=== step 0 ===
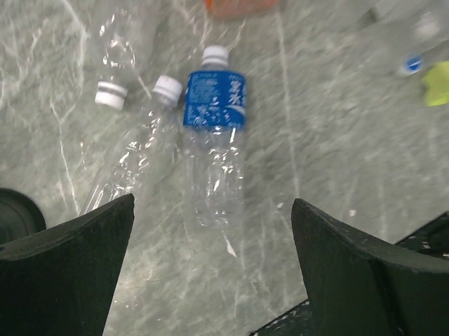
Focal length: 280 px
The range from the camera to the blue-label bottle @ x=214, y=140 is 36 centimeters.
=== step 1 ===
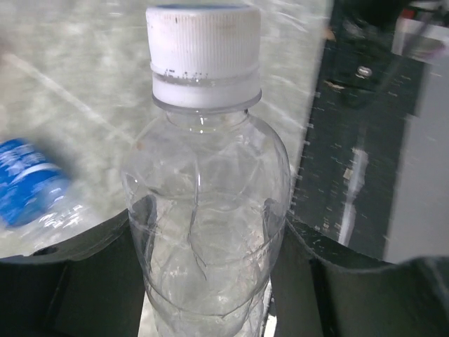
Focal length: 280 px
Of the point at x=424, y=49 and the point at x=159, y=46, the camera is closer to the point at x=159, y=46.
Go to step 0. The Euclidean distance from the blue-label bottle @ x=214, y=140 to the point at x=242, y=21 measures 16 centimeters.
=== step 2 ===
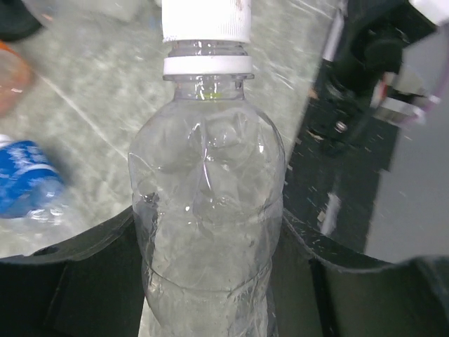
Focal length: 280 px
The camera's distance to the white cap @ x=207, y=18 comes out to 8 centimeters.
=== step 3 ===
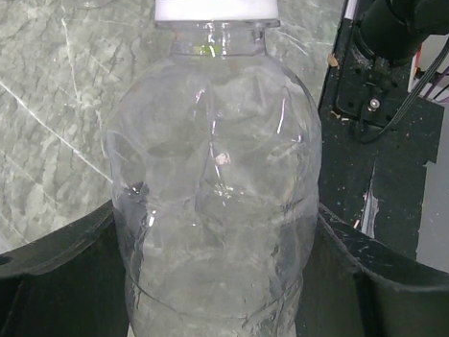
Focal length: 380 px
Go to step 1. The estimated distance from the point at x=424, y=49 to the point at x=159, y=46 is 38 centimeters.
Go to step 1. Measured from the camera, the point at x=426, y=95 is 32 centimeters away.
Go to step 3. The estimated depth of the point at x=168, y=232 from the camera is 9 centimeters.
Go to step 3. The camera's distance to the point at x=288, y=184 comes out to 9 centimeters.
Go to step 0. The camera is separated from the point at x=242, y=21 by 36 centimeters.
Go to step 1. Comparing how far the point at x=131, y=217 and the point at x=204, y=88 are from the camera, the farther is the point at x=131, y=217.
